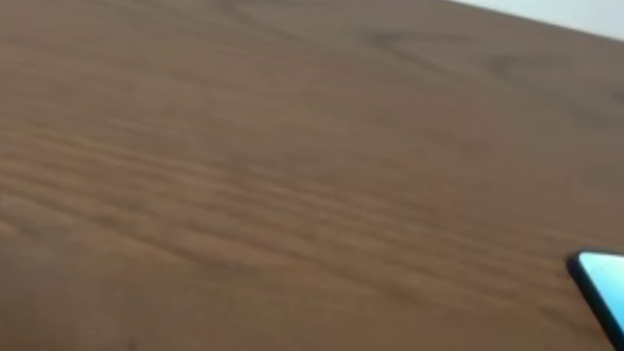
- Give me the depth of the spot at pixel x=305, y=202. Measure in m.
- 0.366 metres
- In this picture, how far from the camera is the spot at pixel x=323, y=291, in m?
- 0.324 metres
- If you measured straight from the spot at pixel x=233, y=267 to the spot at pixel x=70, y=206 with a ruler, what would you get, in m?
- 0.076 metres
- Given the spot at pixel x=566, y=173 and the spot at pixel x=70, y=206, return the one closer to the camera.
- The spot at pixel x=70, y=206
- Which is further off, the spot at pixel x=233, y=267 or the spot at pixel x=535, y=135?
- The spot at pixel x=535, y=135
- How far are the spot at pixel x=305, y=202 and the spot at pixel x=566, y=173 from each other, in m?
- 0.189 metres
